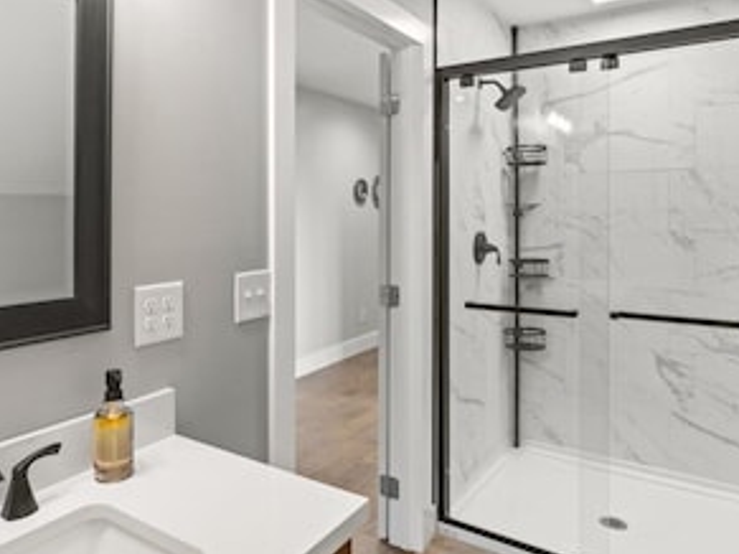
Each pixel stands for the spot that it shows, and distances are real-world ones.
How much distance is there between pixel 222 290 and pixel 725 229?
198 cm

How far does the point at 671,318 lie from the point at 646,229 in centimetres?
37

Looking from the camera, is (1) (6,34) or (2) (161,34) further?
(2) (161,34)

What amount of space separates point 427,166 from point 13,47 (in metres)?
1.70

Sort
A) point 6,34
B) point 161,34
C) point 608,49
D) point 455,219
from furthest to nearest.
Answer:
point 455,219 → point 608,49 → point 161,34 → point 6,34

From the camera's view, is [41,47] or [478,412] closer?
[41,47]

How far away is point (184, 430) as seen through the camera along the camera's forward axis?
143 cm

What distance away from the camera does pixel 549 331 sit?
2.74 metres

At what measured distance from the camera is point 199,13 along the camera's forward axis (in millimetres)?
1349

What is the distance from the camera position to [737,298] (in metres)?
2.50

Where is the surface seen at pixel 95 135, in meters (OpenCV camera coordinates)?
(-0.55, -0.28, 1.13)

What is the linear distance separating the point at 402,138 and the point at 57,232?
1.58 meters

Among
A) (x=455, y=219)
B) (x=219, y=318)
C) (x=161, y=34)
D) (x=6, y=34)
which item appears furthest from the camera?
(x=455, y=219)

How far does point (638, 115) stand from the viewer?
2.40 m

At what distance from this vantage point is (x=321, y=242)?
5.25 meters

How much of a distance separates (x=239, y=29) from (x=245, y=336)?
2.59 ft

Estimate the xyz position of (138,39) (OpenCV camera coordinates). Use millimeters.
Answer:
(-500, -513, 1218)

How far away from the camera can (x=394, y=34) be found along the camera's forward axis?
7.33 ft

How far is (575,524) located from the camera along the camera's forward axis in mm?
2620

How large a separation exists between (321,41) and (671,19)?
1888mm

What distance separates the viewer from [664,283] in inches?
101

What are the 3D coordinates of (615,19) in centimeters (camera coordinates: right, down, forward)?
(129, -139, 322)

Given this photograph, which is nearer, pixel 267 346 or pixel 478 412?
pixel 267 346
